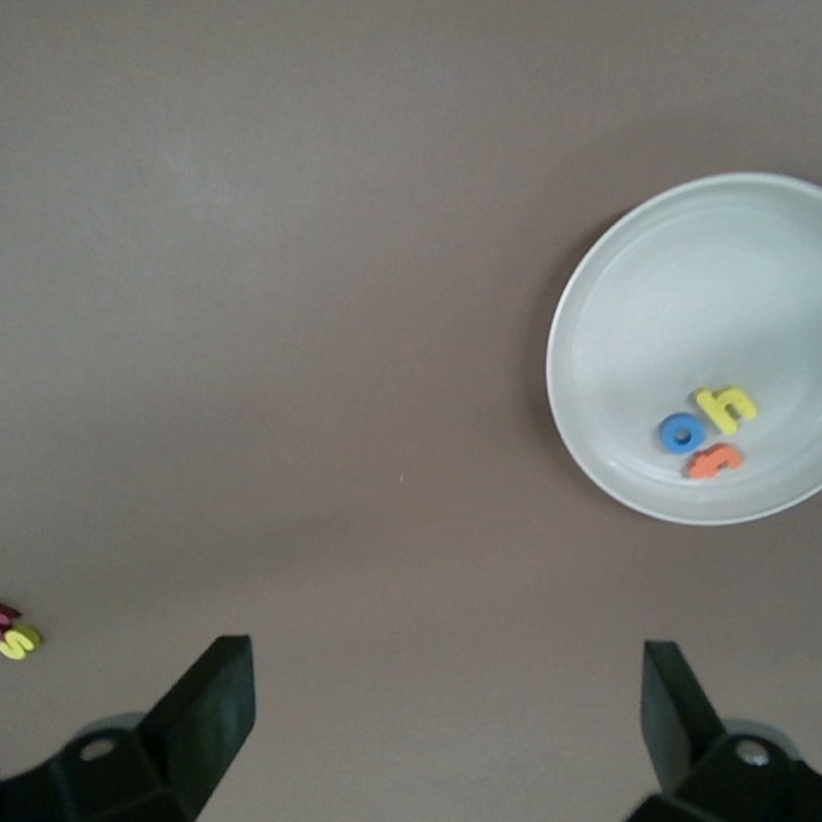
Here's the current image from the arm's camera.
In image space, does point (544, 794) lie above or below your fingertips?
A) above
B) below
B
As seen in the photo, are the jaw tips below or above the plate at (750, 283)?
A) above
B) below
B
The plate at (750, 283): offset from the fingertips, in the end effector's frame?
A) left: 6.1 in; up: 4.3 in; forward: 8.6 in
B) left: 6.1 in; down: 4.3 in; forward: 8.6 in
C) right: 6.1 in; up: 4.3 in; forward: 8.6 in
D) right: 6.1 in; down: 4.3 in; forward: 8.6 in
C
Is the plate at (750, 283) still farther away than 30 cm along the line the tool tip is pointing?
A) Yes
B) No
B
